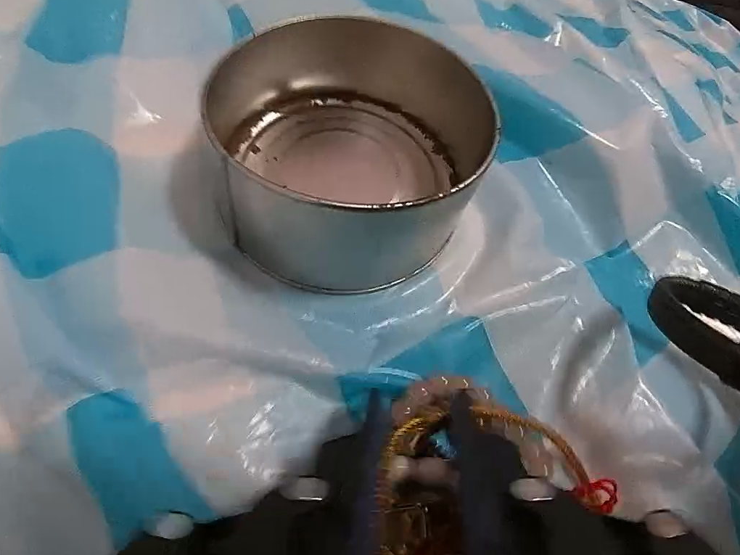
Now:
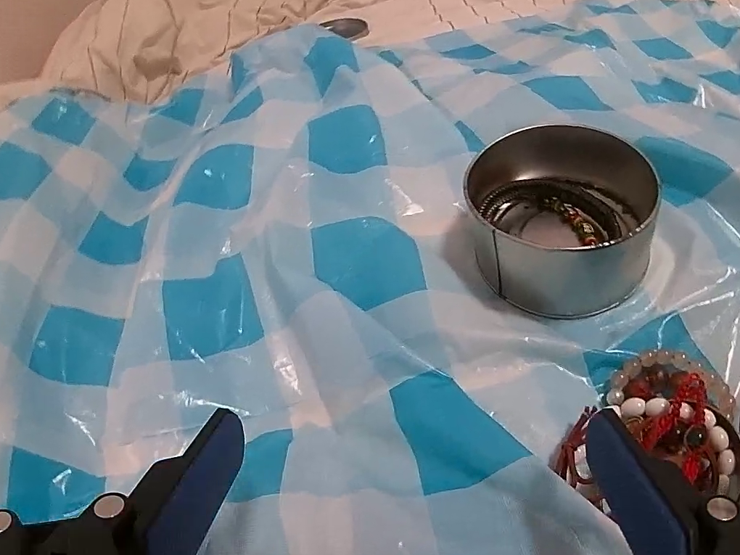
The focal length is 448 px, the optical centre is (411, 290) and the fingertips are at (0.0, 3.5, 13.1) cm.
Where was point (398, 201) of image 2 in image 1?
[121, 105]
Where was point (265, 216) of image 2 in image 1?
out of view
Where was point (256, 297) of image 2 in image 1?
out of view
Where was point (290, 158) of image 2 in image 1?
[7, 41]
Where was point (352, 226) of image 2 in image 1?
[48, 143]
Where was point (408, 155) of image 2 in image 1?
[150, 42]
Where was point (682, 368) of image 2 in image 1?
[476, 407]
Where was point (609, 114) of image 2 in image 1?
[434, 26]
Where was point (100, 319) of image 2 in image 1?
out of view
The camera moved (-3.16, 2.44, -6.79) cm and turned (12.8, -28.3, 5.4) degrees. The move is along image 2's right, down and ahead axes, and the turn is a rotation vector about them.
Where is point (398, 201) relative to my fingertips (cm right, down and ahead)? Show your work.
In image 1: (121, 105)
Lens distortion: too large to triangulate
Estimated depth: about 26.7 cm
Right of the camera = (x - centre x) * depth / focal length = (398 - 411) * 26.7 / 448 = -0.8 cm
Down from the camera = (y - centre y) * depth / focal length = (201 - 290) * 26.7 / 448 = -5.3 cm
Offset = (right, down, depth) - fingertips = (-0.8, -5.3, 26.7) - (0.0, 3.5, 13.1) = (-0.8, -8.8, 13.6) cm
Is that point where the fingertips would close? no
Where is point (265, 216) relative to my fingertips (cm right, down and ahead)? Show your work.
In image 1: out of view, so can't triangulate
Estimated depth: about 24.1 cm
Right of the camera: about -8.3 cm
Down from the camera: about -4.2 cm
Offset = (right, down, depth) - fingertips = (-8.3, -4.2, 24.1) - (0.0, 3.5, 13.1) = (-8.3, -7.7, 11.0) cm
Is that point where the fingertips would close? no
